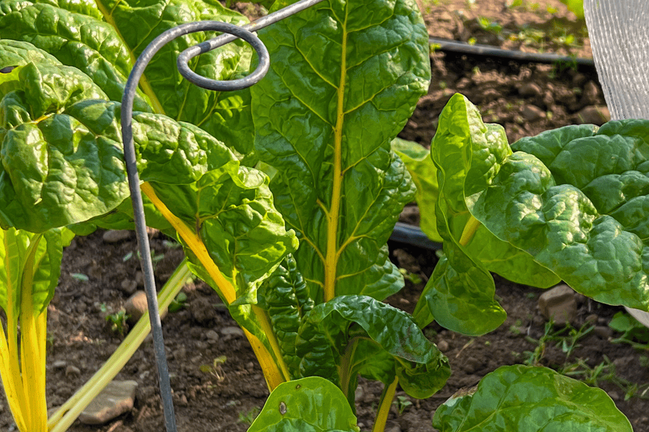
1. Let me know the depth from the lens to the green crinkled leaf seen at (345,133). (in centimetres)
104.1 cm
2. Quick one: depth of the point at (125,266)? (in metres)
1.313 m
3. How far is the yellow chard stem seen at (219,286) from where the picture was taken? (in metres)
0.989 m
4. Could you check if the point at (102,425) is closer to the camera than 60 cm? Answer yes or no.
no
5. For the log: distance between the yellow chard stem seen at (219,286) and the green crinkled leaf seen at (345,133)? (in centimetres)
14.6 cm
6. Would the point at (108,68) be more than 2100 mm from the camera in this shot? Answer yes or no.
no
